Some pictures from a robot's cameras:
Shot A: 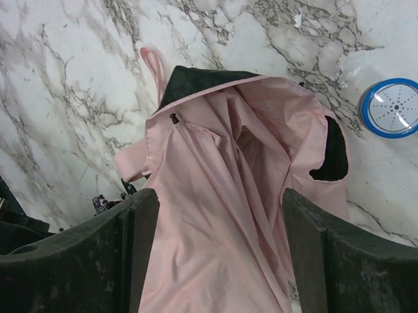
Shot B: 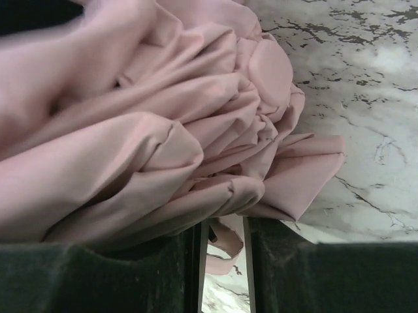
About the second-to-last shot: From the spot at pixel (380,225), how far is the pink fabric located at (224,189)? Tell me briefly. I get 11.8 cm.
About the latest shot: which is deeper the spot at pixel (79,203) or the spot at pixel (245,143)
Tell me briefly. Farther: the spot at pixel (245,143)
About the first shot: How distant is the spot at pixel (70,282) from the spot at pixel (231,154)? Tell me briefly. Just about 10.9 cm.
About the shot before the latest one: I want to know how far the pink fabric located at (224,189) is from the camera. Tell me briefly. Approximately 15.8 cm.
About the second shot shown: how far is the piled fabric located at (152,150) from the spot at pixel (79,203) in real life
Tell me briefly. That's roughly 2.0 cm.
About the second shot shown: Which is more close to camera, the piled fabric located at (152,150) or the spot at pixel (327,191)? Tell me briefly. the piled fabric located at (152,150)
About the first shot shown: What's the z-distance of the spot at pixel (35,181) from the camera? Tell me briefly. It's roughly 37.7 cm from the lens.
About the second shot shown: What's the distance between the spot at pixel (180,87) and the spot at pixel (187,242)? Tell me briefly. Close to 5.0 cm.
